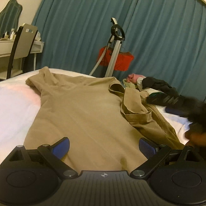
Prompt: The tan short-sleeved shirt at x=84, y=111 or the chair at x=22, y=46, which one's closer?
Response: the tan short-sleeved shirt

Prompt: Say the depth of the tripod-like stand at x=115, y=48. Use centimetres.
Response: 95.0 centimetres

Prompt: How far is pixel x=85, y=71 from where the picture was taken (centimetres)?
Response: 162.2 centimetres

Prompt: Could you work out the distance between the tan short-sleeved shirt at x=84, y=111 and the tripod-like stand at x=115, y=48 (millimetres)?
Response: 860 millimetres

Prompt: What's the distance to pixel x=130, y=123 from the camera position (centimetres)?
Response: 26.3 centimetres

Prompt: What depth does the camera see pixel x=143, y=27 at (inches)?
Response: 50.5 inches

